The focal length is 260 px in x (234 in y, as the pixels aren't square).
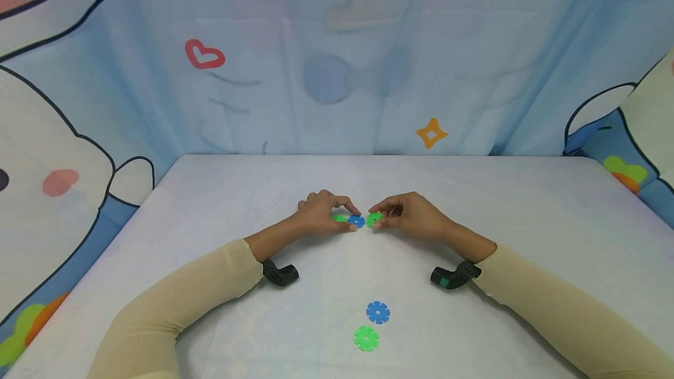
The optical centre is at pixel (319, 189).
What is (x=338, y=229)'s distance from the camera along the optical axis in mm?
448

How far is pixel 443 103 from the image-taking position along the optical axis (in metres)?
0.525

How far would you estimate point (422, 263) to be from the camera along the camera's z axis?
42.7cm

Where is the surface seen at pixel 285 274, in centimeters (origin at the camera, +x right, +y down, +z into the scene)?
(-5.2, 14.4, 39.6)

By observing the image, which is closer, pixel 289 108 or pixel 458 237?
pixel 458 237

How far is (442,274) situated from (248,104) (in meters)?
0.516

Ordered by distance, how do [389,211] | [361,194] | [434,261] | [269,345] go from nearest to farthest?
[269,345], [434,261], [389,211], [361,194]

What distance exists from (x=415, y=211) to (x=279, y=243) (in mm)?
224

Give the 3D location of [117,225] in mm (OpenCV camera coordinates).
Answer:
(-392, 77, 503)

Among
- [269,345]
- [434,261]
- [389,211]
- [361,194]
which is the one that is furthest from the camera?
[361,194]

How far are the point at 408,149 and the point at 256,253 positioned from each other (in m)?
0.450

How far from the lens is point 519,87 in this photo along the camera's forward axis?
1.639 ft

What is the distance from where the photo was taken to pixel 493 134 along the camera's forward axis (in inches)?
23.11

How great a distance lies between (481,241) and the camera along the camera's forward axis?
359 millimetres

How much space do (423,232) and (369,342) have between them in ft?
0.617

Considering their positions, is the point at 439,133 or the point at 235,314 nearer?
the point at 235,314

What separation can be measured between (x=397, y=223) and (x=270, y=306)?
0.249 m

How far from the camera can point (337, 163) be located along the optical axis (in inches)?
24.95

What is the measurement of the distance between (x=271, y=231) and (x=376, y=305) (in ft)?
0.646

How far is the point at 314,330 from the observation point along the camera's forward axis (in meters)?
0.361

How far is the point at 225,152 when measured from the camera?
0.677 m

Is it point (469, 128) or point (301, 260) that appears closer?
point (301, 260)

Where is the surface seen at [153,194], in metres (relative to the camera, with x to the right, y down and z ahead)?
(-0.370, 0.011, 0.577)
